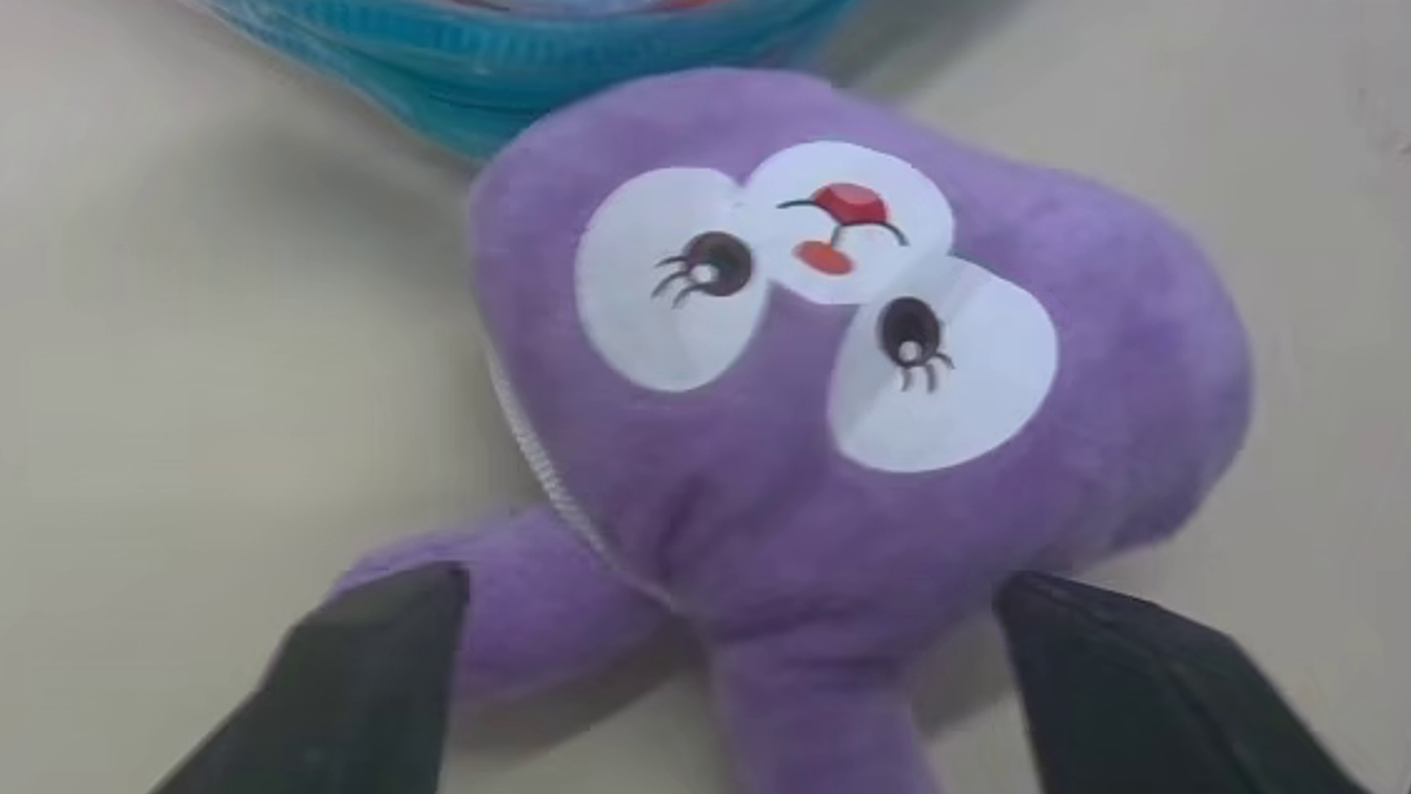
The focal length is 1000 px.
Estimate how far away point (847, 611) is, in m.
0.11
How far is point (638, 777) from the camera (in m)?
0.13
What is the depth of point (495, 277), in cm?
11.7
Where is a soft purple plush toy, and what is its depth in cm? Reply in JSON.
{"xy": [839, 368], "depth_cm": 10.7}
